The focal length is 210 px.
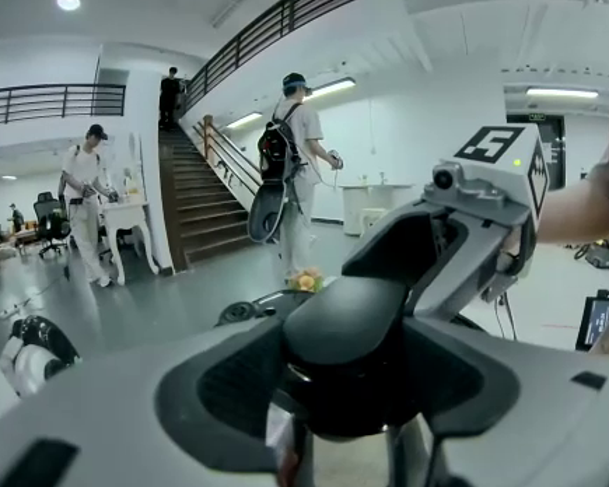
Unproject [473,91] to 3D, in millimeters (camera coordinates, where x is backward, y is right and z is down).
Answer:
(-1767, 2175, -1975)

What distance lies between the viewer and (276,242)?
117.49 inches

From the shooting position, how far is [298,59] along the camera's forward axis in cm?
220.7

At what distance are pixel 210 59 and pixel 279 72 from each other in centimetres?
247.1

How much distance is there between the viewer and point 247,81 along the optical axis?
2970mm

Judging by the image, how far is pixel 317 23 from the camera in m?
1.71

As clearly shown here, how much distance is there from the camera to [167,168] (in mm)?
1883

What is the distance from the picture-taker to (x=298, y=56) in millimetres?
2169

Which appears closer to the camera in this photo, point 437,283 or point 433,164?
point 437,283

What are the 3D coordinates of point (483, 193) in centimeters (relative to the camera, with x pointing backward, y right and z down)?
(-11.9, 13.2, -3.4)

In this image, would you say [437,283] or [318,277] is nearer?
[437,283]

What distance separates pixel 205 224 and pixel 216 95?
2.76 metres

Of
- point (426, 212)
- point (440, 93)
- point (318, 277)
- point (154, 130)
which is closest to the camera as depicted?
point (426, 212)

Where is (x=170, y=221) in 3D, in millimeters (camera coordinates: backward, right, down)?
(-2016, -1376, -190)

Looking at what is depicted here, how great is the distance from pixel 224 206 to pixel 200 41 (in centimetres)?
515.4

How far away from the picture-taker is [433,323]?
7.6 centimetres

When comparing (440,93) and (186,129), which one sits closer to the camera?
(440,93)

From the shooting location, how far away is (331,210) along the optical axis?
3867 millimetres

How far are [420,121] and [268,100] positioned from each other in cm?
307.1

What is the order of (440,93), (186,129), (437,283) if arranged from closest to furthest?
1. (437,283)
2. (440,93)
3. (186,129)

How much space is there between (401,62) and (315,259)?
3.07m

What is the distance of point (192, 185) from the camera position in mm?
3281

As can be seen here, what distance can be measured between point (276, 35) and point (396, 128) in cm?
234.4
